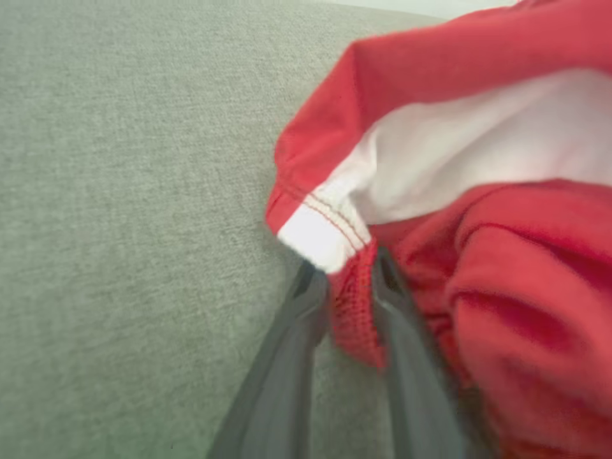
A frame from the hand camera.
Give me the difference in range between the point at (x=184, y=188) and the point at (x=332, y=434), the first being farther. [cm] 2.7cm
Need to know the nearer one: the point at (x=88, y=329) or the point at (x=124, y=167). The point at (x=88, y=329)
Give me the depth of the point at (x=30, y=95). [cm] 11.1cm
